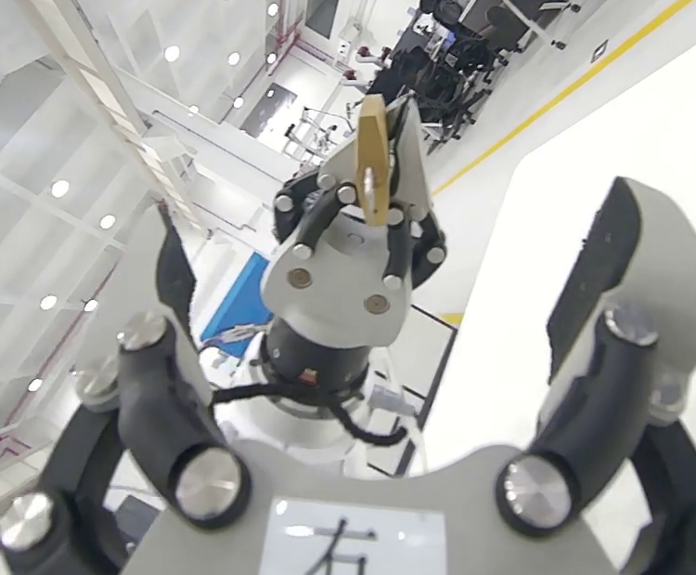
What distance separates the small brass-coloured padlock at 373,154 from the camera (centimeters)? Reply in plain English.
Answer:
Its depth is about 16.6 centimeters.
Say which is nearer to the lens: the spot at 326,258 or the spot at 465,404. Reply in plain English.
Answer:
The spot at 326,258 is closer to the camera.
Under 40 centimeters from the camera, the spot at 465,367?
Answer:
no
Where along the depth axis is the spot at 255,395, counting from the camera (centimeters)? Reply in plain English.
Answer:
The spot at 255,395 sits about 25.9 centimeters away.
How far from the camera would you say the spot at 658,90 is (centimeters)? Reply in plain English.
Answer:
Somewhere near 42.1 centimeters.
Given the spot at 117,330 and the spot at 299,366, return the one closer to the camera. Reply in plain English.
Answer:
The spot at 117,330 sits closer.
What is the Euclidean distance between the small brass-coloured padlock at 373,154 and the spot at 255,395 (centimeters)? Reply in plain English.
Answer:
About 15.4 centimeters.
